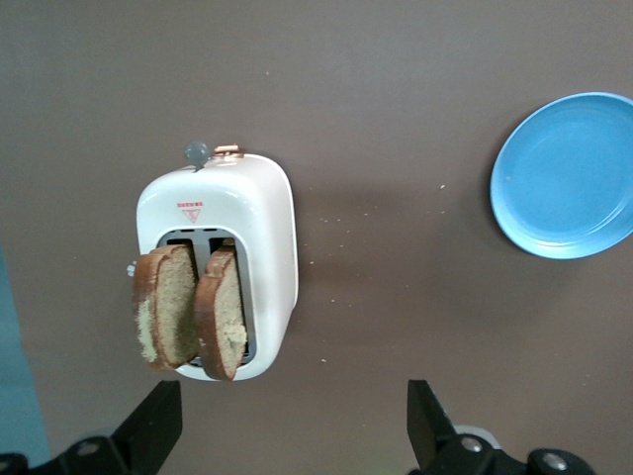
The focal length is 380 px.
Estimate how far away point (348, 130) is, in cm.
47.3
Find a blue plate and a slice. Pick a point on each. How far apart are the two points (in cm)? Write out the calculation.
Blue plate: at (561, 187), depth ≈ 47.1 cm
Slice: at (163, 274), depth ≈ 31.0 cm
Offset in the image plane ≈ 43.6 cm
Depth offset = 47.1 - 31.0 = 16.1 cm
Distance = √(offset in the image plane² + depth offset²) = √(43.6² + 16.1²) = 46.5 cm
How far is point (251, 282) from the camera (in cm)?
36.4
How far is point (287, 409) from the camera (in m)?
0.609
